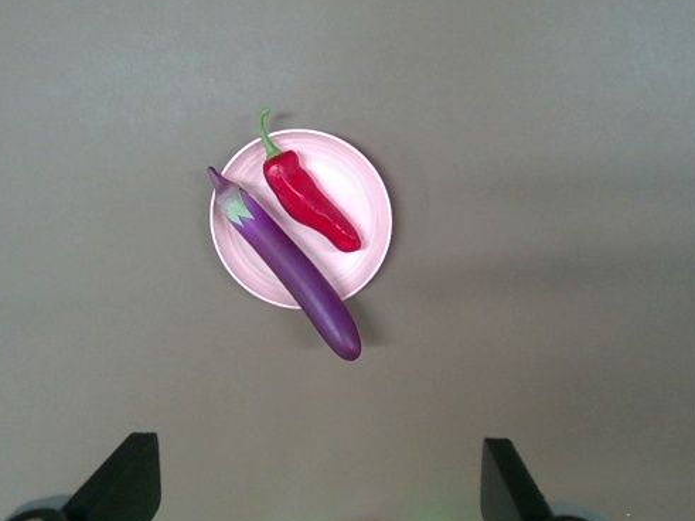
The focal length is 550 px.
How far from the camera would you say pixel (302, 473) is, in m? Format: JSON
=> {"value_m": 0.704}
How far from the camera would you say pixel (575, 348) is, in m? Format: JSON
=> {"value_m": 0.645}
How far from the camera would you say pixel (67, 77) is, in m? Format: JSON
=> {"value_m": 0.593}
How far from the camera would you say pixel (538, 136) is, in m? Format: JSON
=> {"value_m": 0.587}
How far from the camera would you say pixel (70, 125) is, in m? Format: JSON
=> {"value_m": 0.606}
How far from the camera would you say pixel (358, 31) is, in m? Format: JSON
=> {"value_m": 0.570}
